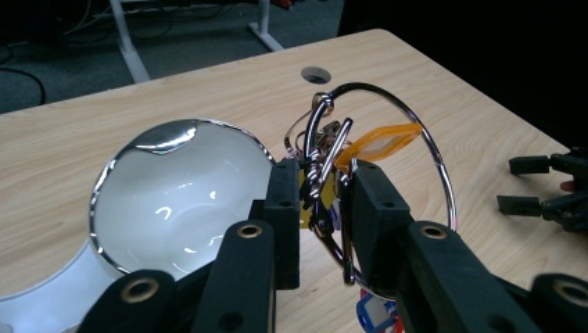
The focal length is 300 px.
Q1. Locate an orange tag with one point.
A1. x=377, y=142

